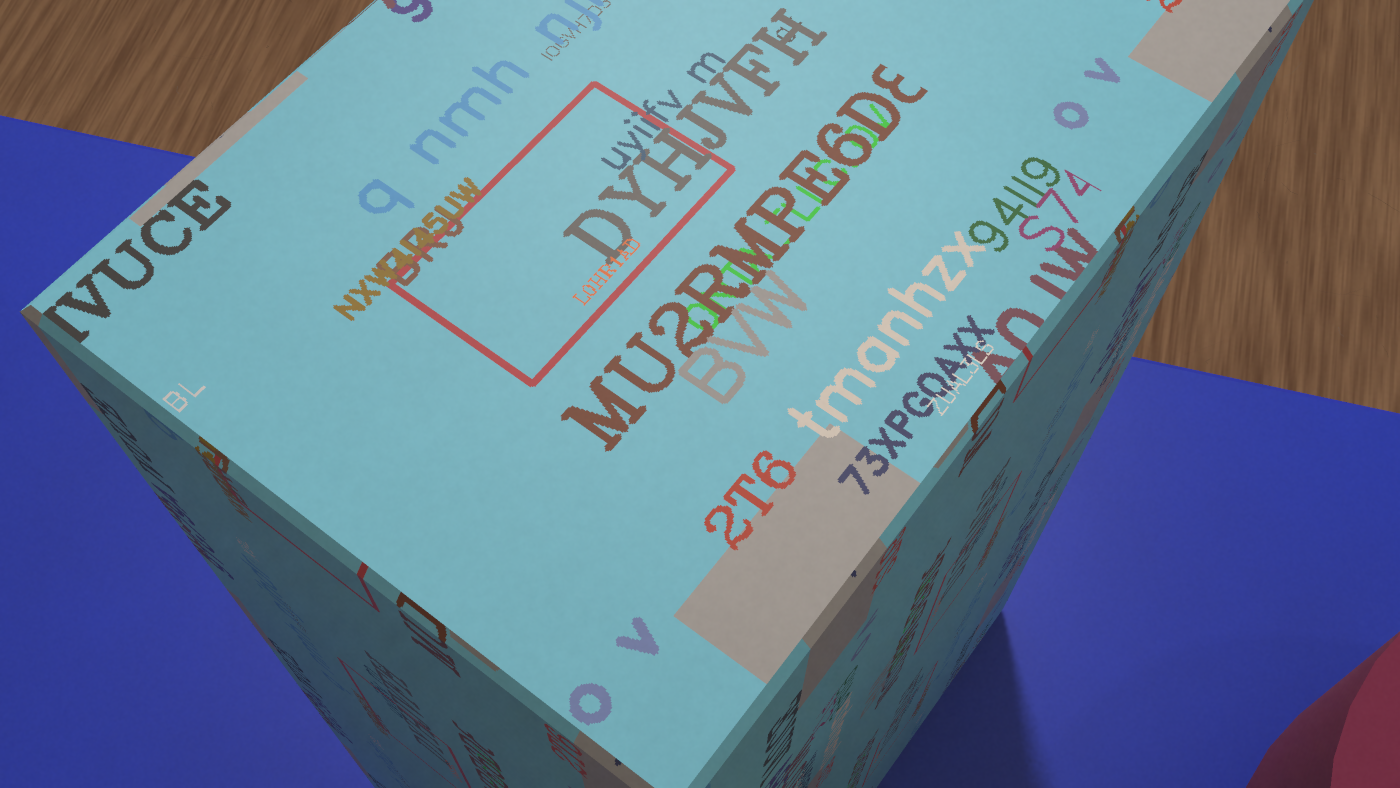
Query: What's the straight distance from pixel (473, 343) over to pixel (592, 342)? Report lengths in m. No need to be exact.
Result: 0.01 m.
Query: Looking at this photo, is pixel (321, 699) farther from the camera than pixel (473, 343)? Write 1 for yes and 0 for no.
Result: 1
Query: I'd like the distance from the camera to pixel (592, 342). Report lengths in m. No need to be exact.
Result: 0.12 m.
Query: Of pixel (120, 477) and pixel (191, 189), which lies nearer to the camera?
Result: Pixel (191, 189).
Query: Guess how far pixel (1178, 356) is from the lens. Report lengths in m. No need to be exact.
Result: 1.12 m.
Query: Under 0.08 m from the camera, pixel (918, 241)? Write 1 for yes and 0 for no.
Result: 0
